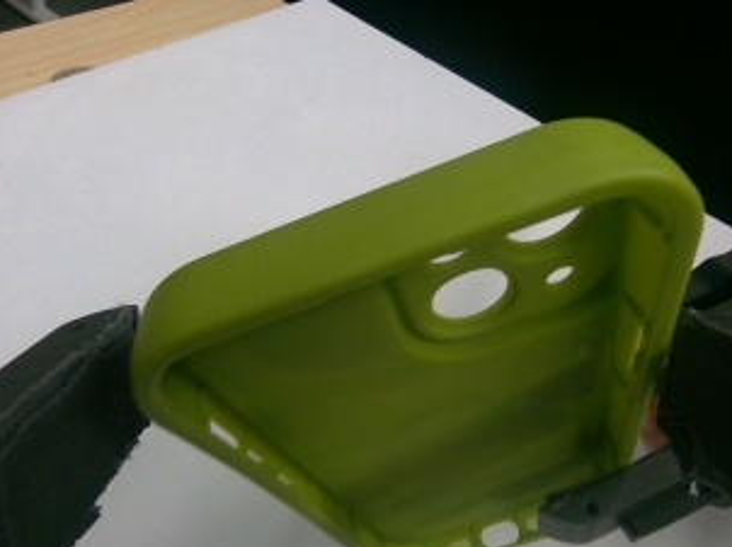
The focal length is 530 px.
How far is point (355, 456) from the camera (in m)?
0.129
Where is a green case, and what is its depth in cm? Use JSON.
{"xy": [410, 405], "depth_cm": 11.0}
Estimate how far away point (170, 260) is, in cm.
26.2
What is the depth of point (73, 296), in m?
0.235
